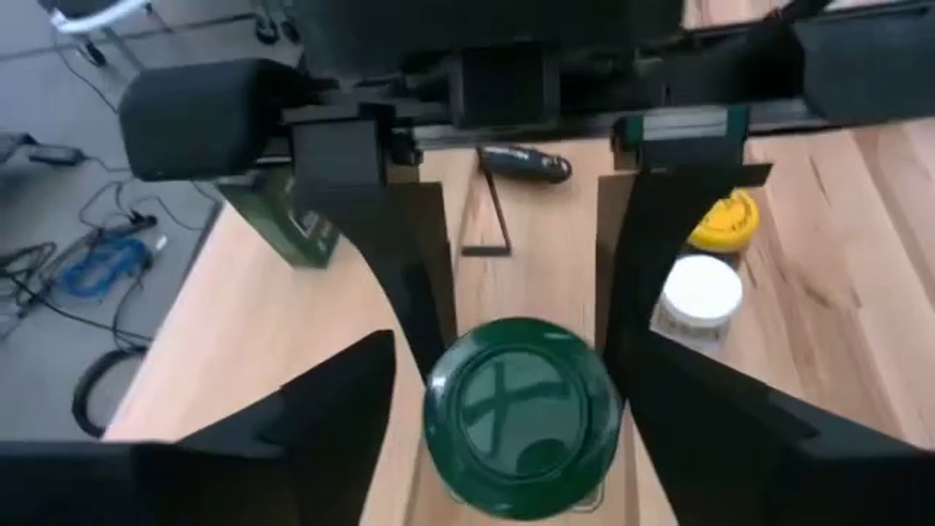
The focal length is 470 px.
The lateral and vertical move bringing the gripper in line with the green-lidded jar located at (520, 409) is 0.1 cm to the right and 1.0 cm down.
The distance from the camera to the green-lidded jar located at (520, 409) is 10.4 cm.
